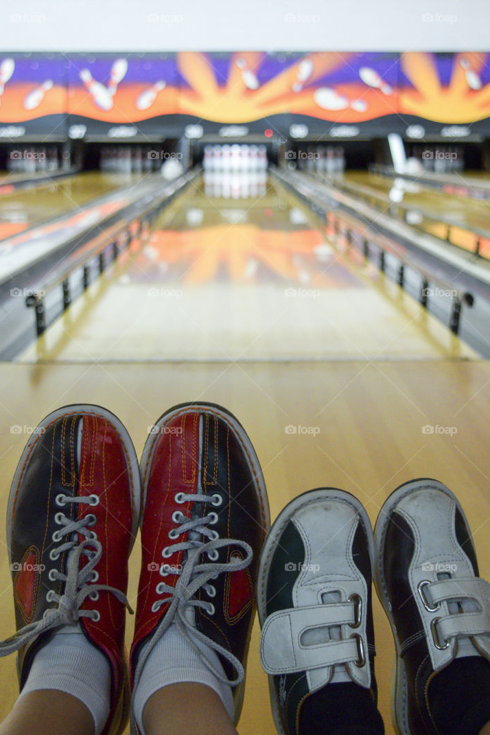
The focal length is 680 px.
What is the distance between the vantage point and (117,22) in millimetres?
6890

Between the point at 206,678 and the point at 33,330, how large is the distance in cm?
171

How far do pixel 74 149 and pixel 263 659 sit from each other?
23.7 feet

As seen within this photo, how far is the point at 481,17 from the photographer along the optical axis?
6742 mm

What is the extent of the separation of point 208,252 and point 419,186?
333cm

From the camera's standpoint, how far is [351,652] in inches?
26.7

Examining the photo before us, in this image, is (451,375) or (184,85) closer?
(451,375)

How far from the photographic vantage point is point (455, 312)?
205cm

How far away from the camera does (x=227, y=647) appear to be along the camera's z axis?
0.72 meters

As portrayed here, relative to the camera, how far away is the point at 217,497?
2.85 ft

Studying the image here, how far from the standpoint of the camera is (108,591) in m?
0.76

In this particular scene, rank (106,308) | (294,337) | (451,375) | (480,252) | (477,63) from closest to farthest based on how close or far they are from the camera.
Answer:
(451,375) → (294,337) → (106,308) → (480,252) → (477,63)

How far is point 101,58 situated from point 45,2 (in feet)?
2.62

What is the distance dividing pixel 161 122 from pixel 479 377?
240 inches

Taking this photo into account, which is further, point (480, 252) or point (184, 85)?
point (184, 85)

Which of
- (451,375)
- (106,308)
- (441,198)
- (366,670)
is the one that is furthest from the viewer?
(441,198)

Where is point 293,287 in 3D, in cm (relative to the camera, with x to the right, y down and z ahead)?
(19, -31, 267)

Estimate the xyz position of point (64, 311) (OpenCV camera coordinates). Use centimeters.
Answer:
(-61, -19, 231)

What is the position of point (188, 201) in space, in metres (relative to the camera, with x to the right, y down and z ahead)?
(-0.44, -1.29, 5.29)

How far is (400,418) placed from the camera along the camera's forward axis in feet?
4.52

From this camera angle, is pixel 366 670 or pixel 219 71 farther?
pixel 219 71

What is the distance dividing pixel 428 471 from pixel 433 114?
6.46 meters

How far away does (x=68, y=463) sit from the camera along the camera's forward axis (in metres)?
0.90
